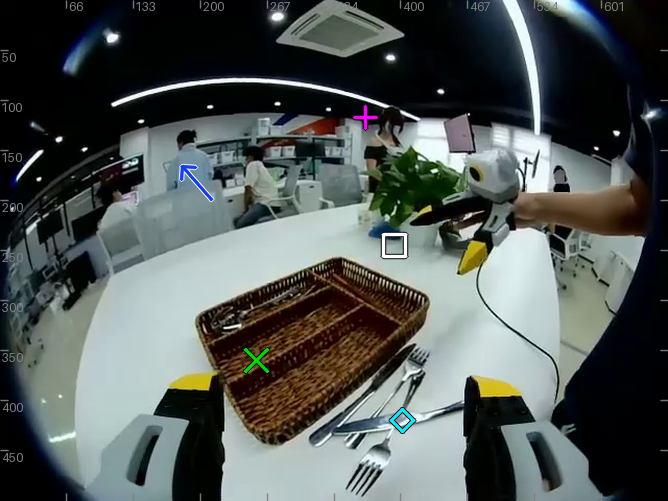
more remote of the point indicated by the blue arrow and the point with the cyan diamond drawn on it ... the point indicated by the blue arrow
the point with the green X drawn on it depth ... 30.2cm
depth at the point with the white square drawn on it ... 72.5cm
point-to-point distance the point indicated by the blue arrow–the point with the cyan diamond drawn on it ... 226.4cm
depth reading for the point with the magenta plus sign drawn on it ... 463.1cm
